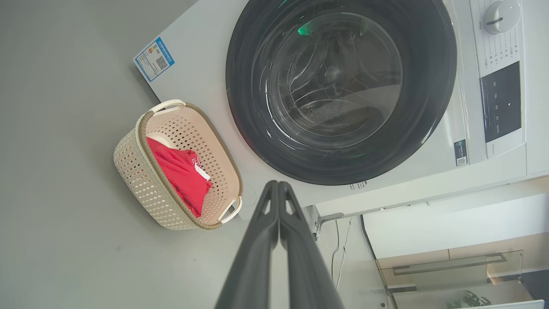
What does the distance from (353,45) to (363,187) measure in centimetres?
34.7

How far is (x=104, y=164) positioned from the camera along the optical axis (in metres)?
0.397

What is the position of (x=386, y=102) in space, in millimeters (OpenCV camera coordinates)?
(252, -140, 476)

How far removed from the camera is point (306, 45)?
1.522 feet

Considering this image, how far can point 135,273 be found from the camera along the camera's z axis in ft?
1.365

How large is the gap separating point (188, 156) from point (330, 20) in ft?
1.414

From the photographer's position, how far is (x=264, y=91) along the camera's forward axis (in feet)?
1.621

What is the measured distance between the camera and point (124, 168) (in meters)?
0.392

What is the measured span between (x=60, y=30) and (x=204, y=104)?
0.965ft

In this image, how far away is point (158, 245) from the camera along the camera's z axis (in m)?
0.477

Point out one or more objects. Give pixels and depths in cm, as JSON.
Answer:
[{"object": "basket", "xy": [141, 171], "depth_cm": 37.9}, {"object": "clothes", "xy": [180, 171], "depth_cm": 46.4}, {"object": "door", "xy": [429, 86], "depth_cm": 41.0}]

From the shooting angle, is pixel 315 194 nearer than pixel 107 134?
No

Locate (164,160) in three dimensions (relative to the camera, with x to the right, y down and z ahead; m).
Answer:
(-0.234, -0.007, 0.438)

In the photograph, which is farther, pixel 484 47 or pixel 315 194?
pixel 315 194

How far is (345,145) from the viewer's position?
53.5cm

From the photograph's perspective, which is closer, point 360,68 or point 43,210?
point 43,210

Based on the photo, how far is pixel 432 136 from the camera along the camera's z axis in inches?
18.56

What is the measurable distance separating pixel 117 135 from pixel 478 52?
731mm
